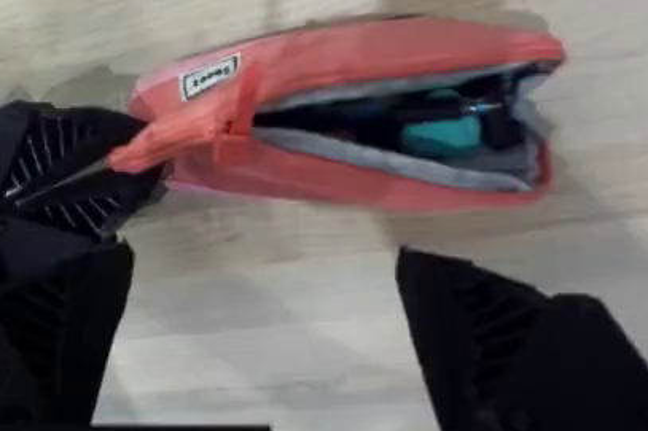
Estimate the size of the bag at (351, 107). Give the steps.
True size ~ 21.3 cm
Edges: (138, 85), (535, 126)
Apparent size = sqrt((535 - 138)**2 + (126 - 85)**2) = 399 px
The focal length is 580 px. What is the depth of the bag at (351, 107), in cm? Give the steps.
Distance from the camera = focal length * true size / apparent size = 580 * 21.3 / 399 = 31.0 cm
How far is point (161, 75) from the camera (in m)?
0.333
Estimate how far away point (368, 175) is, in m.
0.277
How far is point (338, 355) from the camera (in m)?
0.401
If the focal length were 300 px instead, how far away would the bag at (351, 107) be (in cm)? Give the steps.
Distance from the camera = focal length * true size / apparent size = 300 * 21.3 / 399 = 16.0 cm
